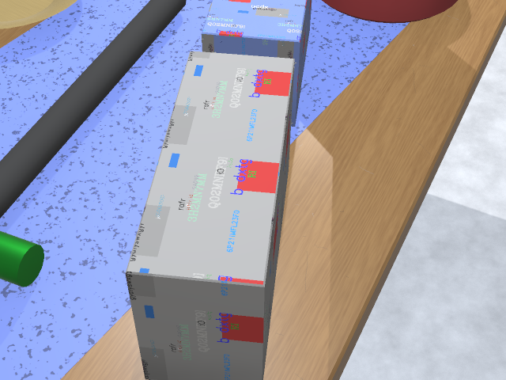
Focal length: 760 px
Which object, the box at (214,222) or the surface at (496,102), has more distance to the camera?
The surface at (496,102).
Which object, the surface at (286,191) or the surface at (254,211), has more distance to the camera?
The surface at (286,191).
Which object, the surface at (407,354) or the surface at (300,79), has more distance to the camera?
The surface at (407,354).
distance camera the surface at (73,86)
No need to be exact.
About 56 cm.
Depth reading at the surface at (49,139)? No need to be exact.
About 52 cm.
